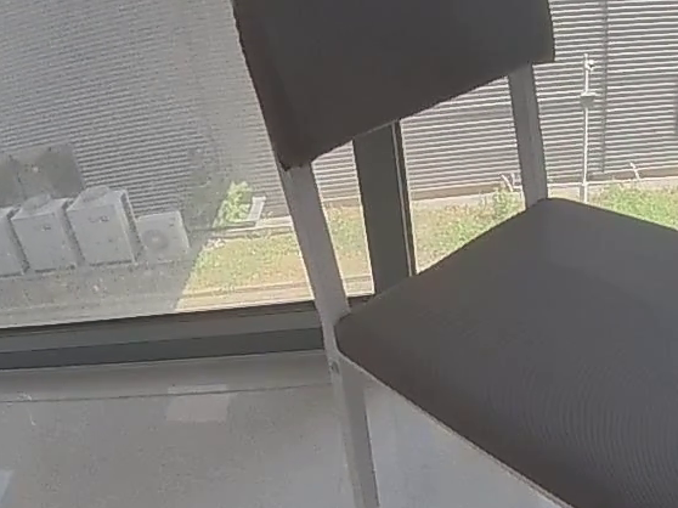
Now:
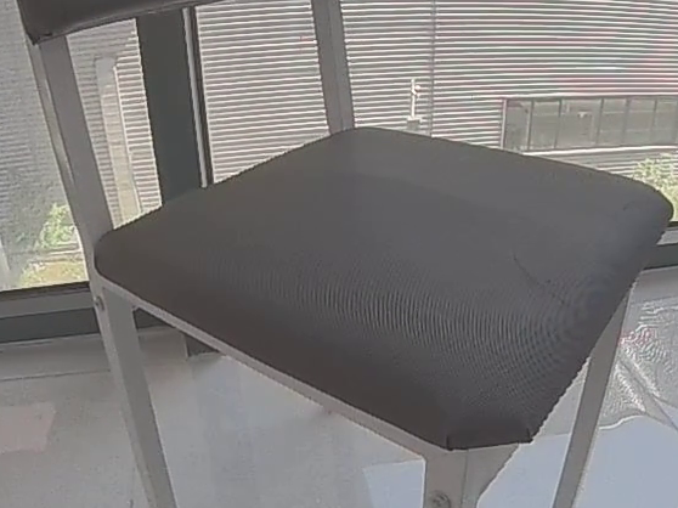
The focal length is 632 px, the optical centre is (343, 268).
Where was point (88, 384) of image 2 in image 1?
[301, 398]
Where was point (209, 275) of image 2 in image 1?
[436, 371]
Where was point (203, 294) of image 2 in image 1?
[432, 388]
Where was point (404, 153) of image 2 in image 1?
[592, 237]
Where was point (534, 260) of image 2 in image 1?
out of view
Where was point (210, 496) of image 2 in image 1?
out of view
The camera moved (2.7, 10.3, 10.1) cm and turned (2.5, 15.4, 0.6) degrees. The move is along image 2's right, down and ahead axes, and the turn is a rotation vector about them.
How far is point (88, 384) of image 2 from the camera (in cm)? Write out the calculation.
Match in image 1: (301, 398)
Lens distortion: too large to triangulate
Depth ≈ 96.5 cm
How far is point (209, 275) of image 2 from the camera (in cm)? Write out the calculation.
Match in image 1: (436, 371)
Lens distortion: small
Without the rotation = (436, 371) rotated by (-2.5, -15.4, -0.6) degrees = (266, 399)
Disparity in y = 399 - 275 = 124 px
Pixels from centre = 399 - 268 = 131 px
Depth = (focal length · move down - pixels from centre · move ahead) / disparity = (632 · 10.3 - 131 · 10.1) / 124 = (6509.6 - 1323.1) / 124 = 5186.5 / 124 = 41.8 cm
